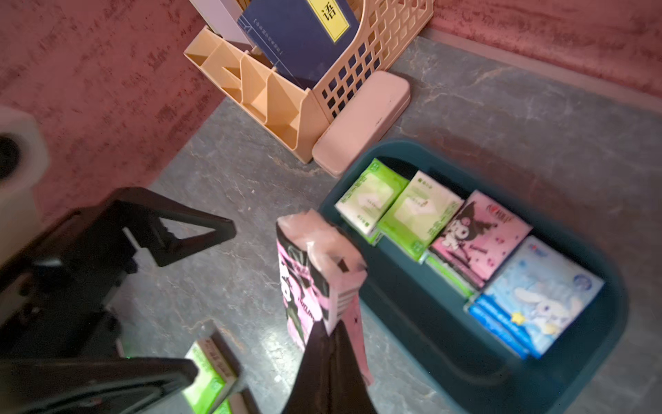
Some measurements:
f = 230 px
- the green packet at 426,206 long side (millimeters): 73
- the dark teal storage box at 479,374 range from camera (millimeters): 226
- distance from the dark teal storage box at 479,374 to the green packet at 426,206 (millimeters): 161
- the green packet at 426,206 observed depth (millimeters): 238
